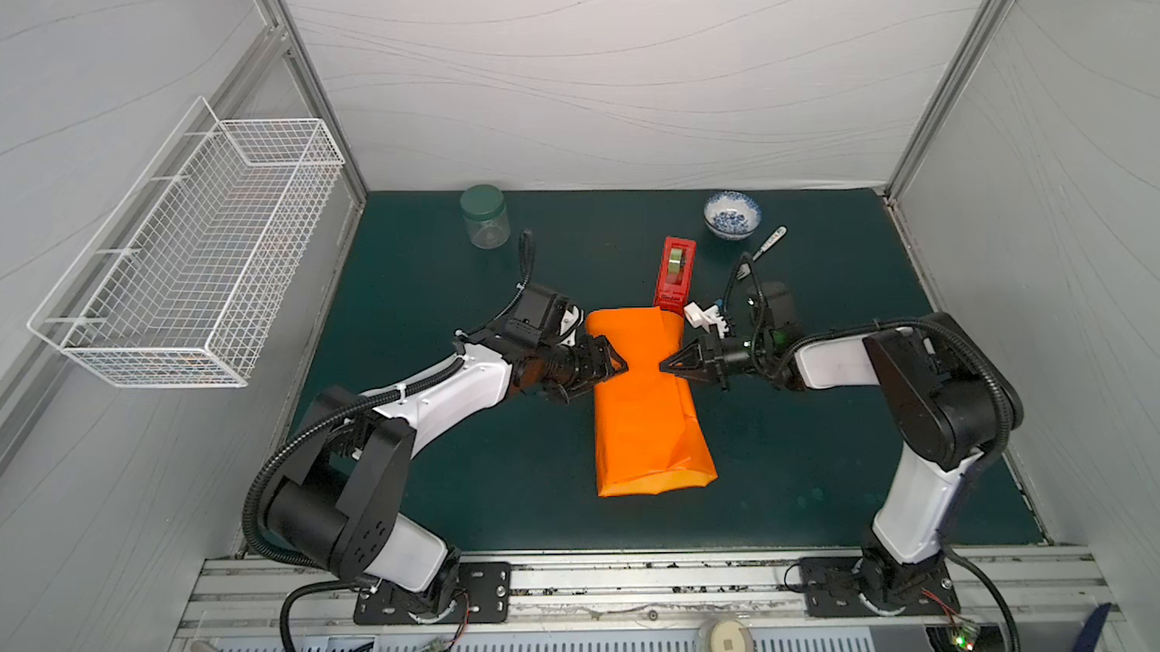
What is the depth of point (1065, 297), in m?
0.813
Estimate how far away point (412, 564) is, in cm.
60.0
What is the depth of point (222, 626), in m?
0.732
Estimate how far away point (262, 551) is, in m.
0.438
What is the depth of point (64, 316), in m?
0.566
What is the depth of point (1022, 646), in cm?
70.3
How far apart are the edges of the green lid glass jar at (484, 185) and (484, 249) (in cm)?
13.7
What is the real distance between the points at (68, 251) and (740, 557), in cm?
88.0
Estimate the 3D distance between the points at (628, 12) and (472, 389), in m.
0.682
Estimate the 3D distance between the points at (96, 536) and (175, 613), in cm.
20.3
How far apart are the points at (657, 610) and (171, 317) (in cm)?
70.9
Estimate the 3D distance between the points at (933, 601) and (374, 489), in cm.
73.8
